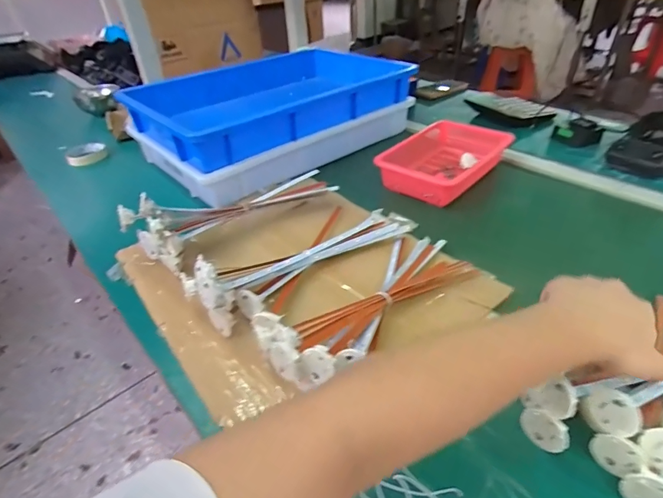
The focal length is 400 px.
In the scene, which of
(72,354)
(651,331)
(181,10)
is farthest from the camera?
(72,354)

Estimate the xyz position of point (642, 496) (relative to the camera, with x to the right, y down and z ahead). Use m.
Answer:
(0.241, 0.192, 0.310)

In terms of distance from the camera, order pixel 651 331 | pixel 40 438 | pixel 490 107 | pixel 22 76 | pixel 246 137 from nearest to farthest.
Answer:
pixel 651 331
pixel 246 137
pixel 490 107
pixel 40 438
pixel 22 76

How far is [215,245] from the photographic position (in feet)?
2.118

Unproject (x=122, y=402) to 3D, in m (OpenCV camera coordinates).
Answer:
(-0.727, 0.532, 1.387)

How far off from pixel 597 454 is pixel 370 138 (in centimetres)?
73.5

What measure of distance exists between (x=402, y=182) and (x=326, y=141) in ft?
0.662

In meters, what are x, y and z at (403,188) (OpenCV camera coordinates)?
(0.132, -0.111, 0.734)

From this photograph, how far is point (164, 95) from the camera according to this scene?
0.931m

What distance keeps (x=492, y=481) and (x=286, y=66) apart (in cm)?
109.1

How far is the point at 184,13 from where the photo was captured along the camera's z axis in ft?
3.776

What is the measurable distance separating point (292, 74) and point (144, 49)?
394 millimetres

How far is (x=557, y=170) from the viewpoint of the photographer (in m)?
0.796

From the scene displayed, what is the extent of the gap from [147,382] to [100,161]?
2.599ft

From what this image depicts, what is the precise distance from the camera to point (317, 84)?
1.168m

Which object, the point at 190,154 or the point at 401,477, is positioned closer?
the point at 401,477

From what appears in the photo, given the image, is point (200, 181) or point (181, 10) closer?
point (200, 181)

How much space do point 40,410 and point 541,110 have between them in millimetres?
1789

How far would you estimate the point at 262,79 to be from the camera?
1.117m

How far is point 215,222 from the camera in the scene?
63.7 cm

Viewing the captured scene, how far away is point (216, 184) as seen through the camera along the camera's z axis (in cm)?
71.7

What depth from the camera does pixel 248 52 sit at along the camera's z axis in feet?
4.703

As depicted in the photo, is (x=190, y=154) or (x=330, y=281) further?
(x=190, y=154)
